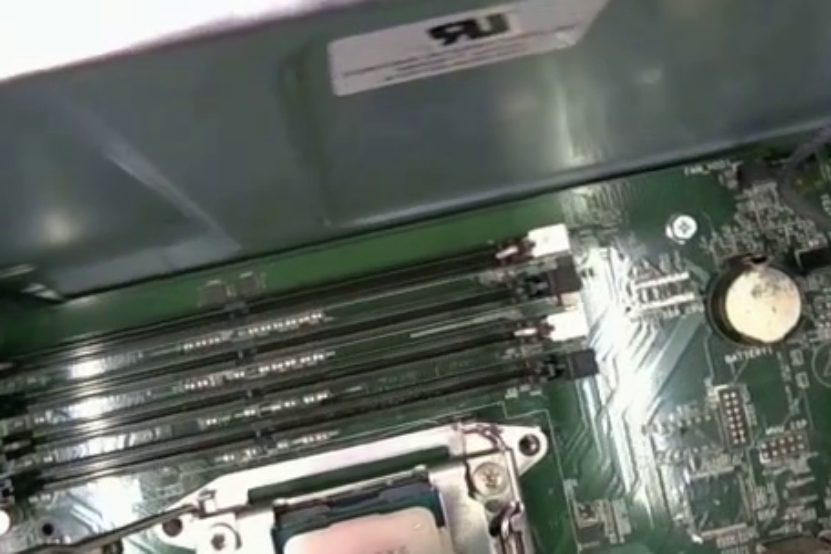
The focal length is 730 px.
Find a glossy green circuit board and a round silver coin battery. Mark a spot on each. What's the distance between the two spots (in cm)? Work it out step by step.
Glossy green circuit board: at (729, 463), depth ~ 18.9 cm
Round silver coin battery: at (757, 305), depth ~ 18.3 cm
Offset across the image ~ 4.2 cm
Depth offset = 18.9 - 18.3 = 0.6 cm
Distance = sqrt(offset across the image**2 + depth offset**2) = sqrt(4.2**2 + 0.6**2) = 4.2 cm
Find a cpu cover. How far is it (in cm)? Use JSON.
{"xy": [502, 518], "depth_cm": 18.2}
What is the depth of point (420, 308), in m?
0.186
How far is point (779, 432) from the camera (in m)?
0.189
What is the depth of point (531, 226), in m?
0.188
